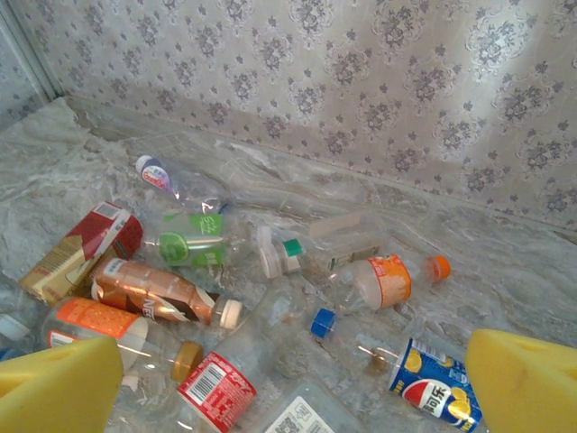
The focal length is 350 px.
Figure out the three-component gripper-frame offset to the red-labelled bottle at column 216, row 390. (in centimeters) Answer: left 6.5 centimeters, then down 20.0 centimeters, then forward 14.7 centimeters
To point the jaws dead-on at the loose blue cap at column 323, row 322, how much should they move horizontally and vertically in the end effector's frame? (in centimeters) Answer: right 3.5 centimeters, then down 18.8 centimeters
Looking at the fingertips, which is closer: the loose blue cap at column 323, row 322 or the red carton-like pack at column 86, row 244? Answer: the loose blue cap
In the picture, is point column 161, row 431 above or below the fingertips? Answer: below
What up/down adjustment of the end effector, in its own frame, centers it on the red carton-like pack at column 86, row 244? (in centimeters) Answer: down 13.3 centimeters
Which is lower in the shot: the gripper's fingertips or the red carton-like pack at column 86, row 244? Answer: the gripper's fingertips
